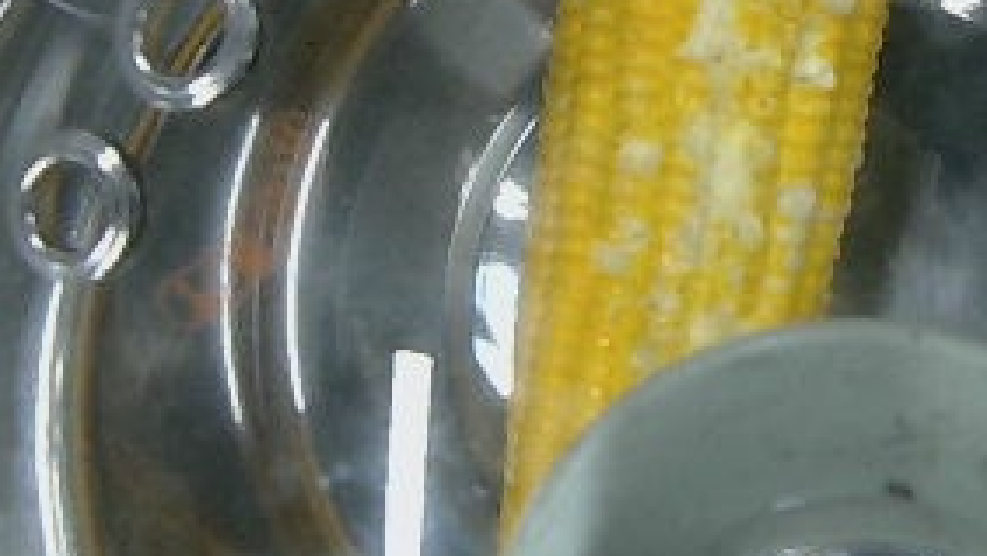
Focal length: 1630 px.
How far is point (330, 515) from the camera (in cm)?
26.4
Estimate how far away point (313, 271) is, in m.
0.262
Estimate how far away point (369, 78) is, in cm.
25.3
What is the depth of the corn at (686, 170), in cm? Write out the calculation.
Real size ≈ 4.8 cm
Opposite edges: (540, 145), (850, 199)
Size in the image = √((850 - 540)² + (199 - 145)²) = 315 px
Distance = focal length · real size / size in the image = 1630 · 4.8 / 315 = 24.8 cm
